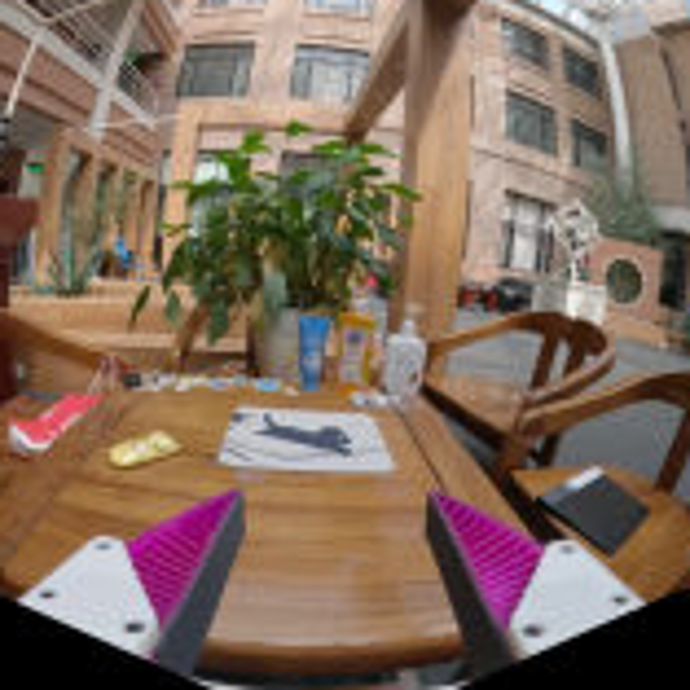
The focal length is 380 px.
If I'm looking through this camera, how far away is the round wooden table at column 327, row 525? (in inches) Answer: Around 16.1 in.
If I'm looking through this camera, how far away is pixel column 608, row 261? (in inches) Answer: Around 262.5 in.
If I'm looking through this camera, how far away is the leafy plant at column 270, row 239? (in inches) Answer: Around 45.3 in.
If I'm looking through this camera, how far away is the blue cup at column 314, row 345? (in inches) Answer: Around 32.4 in.
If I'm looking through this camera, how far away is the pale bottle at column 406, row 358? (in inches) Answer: Around 32.9 in.
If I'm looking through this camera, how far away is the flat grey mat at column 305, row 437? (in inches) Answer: Around 24.3 in.
